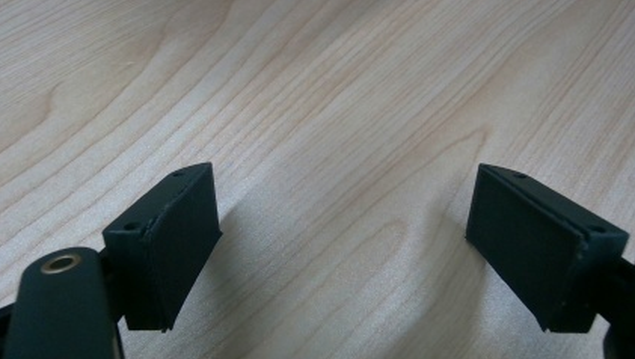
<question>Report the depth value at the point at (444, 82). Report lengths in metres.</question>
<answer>Roughly 0.130 metres</answer>
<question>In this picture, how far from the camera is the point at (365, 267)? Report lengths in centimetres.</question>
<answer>Roughly 9.8 centimetres</answer>
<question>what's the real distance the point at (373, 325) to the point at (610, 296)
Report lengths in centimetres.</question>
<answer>Roughly 5.3 centimetres</answer>
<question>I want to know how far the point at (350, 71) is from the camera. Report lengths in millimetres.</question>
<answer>Roughly 132 millimetres</answer>
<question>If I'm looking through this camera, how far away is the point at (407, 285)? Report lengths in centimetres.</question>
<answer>Roughly 9.6 centimetres</answer>
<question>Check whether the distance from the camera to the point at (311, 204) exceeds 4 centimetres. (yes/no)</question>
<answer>Yes</answer>
